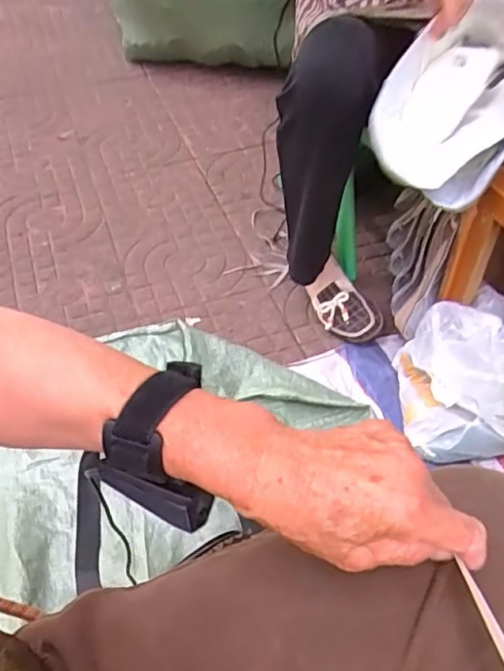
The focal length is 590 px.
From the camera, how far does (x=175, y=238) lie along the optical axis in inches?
47.39

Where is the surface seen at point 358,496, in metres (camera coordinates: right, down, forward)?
(0.051, 0.078, 0.281)

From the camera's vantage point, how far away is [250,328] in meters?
1.030

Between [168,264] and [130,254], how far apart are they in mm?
80

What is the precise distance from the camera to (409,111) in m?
0.736

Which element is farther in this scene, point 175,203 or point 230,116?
point 230,116

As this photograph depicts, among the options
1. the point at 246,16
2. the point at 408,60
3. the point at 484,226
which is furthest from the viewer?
the point at 246,16

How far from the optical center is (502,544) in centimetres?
36.7

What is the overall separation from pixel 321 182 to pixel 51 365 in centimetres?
58.8

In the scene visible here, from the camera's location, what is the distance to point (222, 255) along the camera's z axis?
117.4 cm

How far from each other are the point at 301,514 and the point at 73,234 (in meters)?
1.050

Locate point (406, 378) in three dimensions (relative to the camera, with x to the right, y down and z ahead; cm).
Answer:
(23.6, 6.7, 90.4)

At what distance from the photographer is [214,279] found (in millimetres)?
1127

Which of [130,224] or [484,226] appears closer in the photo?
[484,226]

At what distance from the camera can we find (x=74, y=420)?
30.9cm

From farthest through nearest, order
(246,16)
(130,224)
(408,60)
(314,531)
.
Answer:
(246,16) > (130,224) > (408,60) > (314,531)

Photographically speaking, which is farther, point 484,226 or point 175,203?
point 175,203

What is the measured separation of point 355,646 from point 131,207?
1.087 metres

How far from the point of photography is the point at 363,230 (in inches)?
46.84

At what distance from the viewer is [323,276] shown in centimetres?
98.0

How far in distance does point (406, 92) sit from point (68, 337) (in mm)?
574

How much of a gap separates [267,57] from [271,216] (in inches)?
19.46

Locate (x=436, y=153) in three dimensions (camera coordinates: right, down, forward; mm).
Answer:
(218, -214, 716)
